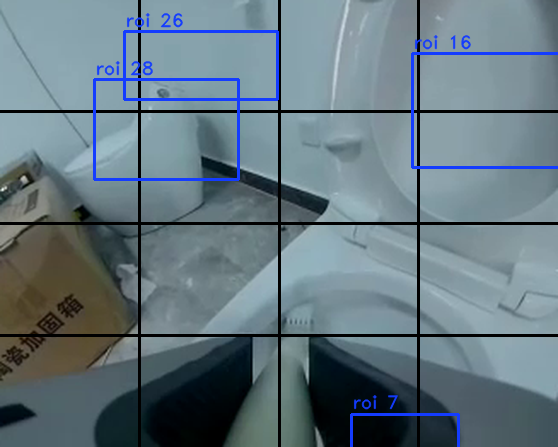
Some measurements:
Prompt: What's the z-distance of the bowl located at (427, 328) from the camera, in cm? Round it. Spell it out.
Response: thirty-three centimetres

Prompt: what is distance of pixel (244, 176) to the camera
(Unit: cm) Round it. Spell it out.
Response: one hundred thirty-six centimetres

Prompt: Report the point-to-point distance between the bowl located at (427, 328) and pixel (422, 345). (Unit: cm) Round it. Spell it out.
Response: three centimetres

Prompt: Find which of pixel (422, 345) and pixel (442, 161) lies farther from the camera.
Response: pixel (422, 345)

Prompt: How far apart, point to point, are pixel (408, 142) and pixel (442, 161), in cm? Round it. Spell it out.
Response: five centimetres

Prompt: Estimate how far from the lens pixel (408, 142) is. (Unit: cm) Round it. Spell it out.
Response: twenty-nine centimetres

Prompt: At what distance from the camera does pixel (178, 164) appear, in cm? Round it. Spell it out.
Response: one hundred nine centimetres

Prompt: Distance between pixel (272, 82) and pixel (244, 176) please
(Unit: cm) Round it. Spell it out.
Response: fifty-nine centimetres

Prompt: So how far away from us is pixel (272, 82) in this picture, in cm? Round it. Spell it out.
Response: eighty-five centimetres

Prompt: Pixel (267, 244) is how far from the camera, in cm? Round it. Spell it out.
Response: one hundred one centimetres

